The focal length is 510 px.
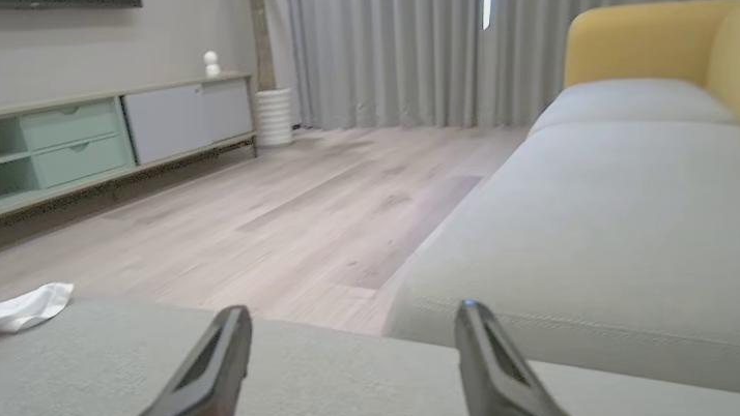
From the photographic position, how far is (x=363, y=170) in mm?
2716

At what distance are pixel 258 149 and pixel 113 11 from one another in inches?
45.87

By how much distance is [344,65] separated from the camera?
4.028 m

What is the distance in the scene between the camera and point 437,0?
11.944 feet

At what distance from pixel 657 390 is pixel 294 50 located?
4.125 metres

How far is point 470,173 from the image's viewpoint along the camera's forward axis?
246.3 cm

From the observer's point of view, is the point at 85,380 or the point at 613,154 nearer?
the point at 85,380

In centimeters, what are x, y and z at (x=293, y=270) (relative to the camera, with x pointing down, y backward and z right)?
(18.7, -150.8, -22.8)

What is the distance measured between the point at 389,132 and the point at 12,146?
237.1 cm

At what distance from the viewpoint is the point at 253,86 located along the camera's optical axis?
3196 mm

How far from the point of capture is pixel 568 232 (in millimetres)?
641

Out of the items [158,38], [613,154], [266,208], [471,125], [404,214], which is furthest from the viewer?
[471,125]

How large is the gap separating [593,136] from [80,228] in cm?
194.3

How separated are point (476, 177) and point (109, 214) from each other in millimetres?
1657

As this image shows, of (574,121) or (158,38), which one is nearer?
(574,121)

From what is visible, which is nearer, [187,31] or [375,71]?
[187,31]

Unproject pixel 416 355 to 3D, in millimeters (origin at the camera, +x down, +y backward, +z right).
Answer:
(114, -387, 36)

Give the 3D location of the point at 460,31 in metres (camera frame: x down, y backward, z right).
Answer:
(-1.173, -3.637, 0.603)

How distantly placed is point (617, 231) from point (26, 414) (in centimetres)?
62.5

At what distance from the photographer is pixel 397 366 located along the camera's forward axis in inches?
14.52

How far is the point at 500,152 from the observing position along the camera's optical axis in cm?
285.0

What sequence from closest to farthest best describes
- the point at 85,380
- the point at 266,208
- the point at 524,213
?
1. the point at 85,380
2. the point at 524,213
3. the point at 266,208

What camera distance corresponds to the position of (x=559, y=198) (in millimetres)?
775
